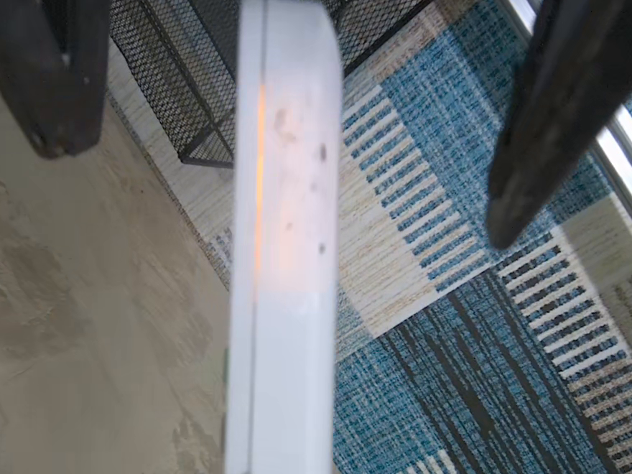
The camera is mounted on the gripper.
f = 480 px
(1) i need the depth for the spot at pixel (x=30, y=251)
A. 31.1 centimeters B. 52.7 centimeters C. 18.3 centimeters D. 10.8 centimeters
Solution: A
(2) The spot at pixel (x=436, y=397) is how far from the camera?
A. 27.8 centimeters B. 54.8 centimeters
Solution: B
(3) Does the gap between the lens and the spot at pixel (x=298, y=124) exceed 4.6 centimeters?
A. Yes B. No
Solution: A
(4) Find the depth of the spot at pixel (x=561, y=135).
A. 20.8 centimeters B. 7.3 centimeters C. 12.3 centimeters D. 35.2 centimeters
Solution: B
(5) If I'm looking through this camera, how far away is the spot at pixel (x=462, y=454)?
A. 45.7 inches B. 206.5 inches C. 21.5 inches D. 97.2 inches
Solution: C
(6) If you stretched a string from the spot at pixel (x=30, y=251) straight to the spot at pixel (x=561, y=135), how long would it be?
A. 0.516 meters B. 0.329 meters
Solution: B
